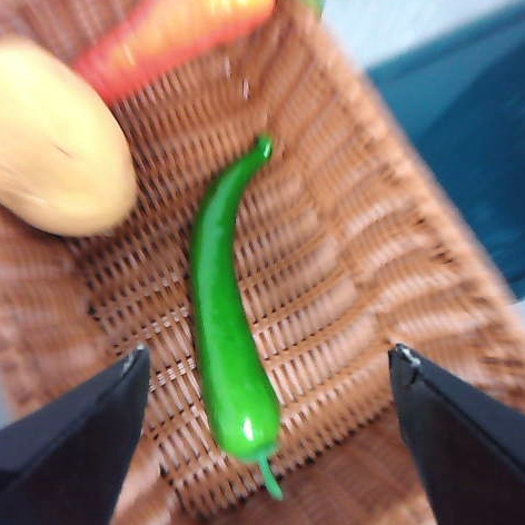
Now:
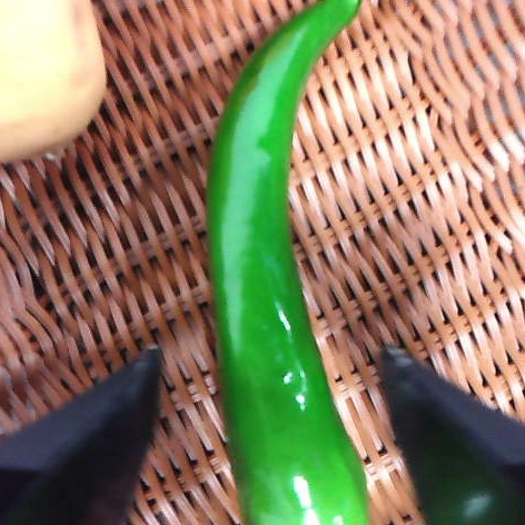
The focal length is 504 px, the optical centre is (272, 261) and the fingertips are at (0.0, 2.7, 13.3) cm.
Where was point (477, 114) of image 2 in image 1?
[339, 208]
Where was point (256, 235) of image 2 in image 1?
[217, 268]
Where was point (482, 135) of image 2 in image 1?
[342, 219]
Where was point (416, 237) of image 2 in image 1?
[309, 276]
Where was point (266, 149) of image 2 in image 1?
[221, 226]
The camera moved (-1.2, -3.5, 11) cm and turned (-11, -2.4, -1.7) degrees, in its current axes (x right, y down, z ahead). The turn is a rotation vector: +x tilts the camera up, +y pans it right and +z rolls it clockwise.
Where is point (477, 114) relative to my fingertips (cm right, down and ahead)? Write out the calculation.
In image 1: (339, 208)
Lens distortion: small
Corrected for the turn = (339, 208) rotated by (11, 2.4, 1.7) degrees = (367, 109)
Shift in x = 367 − 477 = -110 px
Pixels from centre = 367 − 272 = 95 px
Depth = (focal length × move right − pixels from centre × move ahead) ÷ shift = (504 × (-1.2) − 95 × 11) ÷ (-110) = (-604.8 − 1045) ÷ (-110) = -1649.8 ÷ (-110) = 15.0 cm
Right of the camera = (x − centre x) × depth ÷ focal length = (477 − 272) × 15.0 ÷ 504 = 6.1 cm
Down from the camera = (y − centre y) × depth ÷ focal length = (114 − 261) × 15.0 ÷ 504 = -4.4 cm
From the fingertips = (right, down, depth) − fingertips = (6.1, -4.4, 15.0) − (0.0, 2.7, 13.3) = (6.1, -7.1, 1.7) cm
If I closed now, would that point be between the fingertips? no
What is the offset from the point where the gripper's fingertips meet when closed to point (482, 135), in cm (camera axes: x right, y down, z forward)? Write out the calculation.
In image 1: (342, 219)
Lens distortion: small
Corrected for the turn = (342, 219) rotated by (11, 2.4, 1.7) degrees = (369, 121)
Shift in x = 369 − 482 = -113 px
Pixels from centre = 369 − 272 = 97 px
Depth = (focal length × move right − pixels from centre × move ahead) ÷ shift = (504 × (-1.2) − 97 × 11) ÷ (-113) = (-604.8 − 1067) ÷ (-113) = -1671.8 ÷ (-113) = 14.8 cm
Right of the camera = (x − centre x) × depth ÷ focal length = (482 − 272) × 14.8 ÷ 504 = 6.2 cm
Down from the camera = (y − centre y) × depth ÷ focal length = (135 − 261) × 14.8 ÷ 504 = -3.7 cm
From the fingertips = (right, down, depth) − fingertips = (6.2, -3.7, 14.8) − (0.0, 2.7, 13.3) = (6.2, -6.4, 1.5) cm
If I closed now, would that point be between the fingertips? no
